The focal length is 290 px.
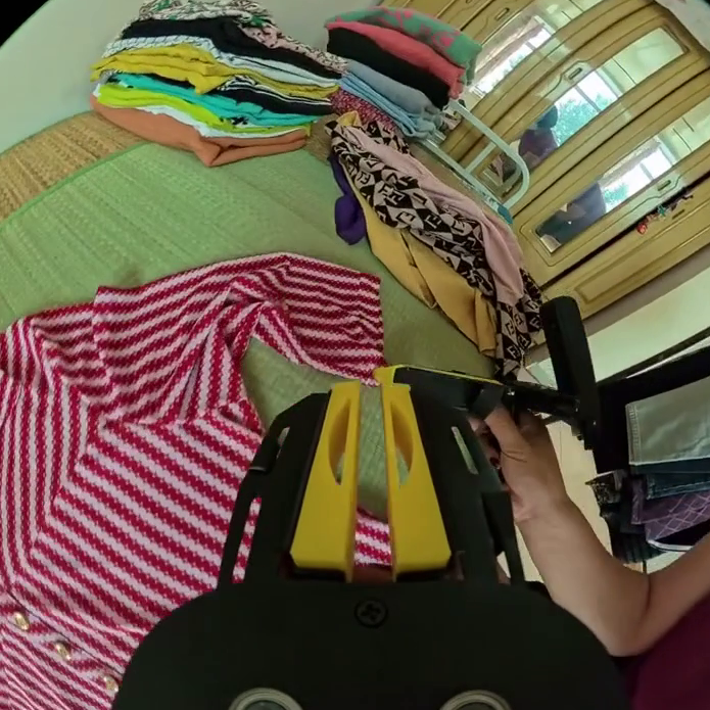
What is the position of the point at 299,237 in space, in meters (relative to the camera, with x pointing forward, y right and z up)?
(0.362, -0.073, 0.155)

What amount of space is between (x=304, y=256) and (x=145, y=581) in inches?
13.55

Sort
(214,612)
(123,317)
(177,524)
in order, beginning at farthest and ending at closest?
(123,317)
(177,524)
(214,612)

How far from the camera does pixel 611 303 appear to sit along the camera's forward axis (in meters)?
1.17

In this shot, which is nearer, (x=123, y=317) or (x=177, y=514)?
(x=177, y=514)

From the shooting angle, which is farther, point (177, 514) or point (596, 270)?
point (596, 270)

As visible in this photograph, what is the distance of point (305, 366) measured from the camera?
0.27 meters

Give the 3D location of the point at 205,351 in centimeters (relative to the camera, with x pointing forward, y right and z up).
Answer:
(22.2, -12.3, 0.5)

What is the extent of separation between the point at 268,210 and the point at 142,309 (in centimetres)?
21.7

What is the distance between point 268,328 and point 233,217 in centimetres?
18.0

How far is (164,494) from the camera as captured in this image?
0.16 meters

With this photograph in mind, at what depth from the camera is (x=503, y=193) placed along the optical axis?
1.02 m

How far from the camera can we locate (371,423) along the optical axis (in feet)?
0.91

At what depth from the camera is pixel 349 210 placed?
0.42 meters

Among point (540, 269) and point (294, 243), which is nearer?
point (294, 243)

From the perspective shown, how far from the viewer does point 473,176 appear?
38.16 inches

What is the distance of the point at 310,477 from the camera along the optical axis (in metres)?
0.08

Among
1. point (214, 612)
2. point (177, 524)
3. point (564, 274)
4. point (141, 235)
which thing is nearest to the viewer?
point (214, 612)

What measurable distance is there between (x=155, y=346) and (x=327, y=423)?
0.20 metres

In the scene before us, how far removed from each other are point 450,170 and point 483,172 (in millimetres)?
155

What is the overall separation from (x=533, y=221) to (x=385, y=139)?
935 millimetres

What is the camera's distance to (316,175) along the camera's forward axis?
0.47 meters

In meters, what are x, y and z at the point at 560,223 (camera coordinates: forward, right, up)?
(1.050, 0.921, 0.643)
